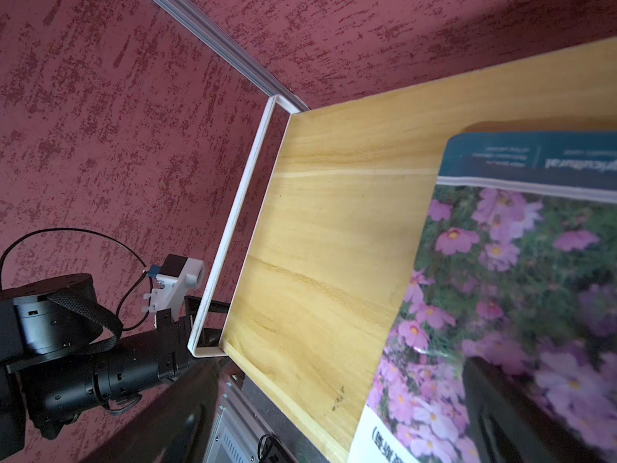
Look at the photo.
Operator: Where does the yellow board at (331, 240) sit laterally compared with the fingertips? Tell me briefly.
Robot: Looks like 5 millimetres to the left.
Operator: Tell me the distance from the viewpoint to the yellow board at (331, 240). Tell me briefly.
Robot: 166 millimetres.
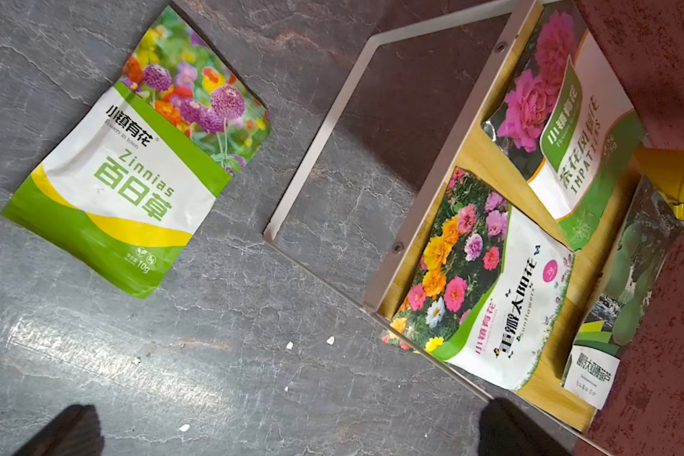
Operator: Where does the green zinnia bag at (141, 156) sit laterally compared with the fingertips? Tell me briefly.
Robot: Looks like 107 millimetres to the left.
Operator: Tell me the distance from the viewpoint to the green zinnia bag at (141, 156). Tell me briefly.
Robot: 292 millimetres.
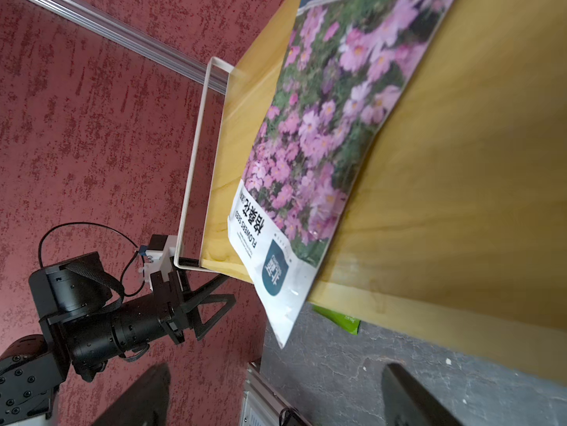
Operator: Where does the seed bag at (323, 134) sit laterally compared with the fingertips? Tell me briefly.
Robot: Looks like 22 millimetres to the right.
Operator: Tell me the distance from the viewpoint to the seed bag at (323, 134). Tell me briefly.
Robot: 118 millimetres.
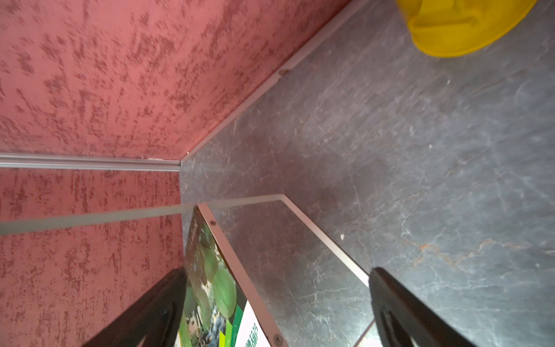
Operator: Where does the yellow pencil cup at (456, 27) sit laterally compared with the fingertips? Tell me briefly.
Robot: Looks like 141 millimetres to the right.
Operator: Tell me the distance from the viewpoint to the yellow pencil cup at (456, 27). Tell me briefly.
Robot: 152 millimetres.
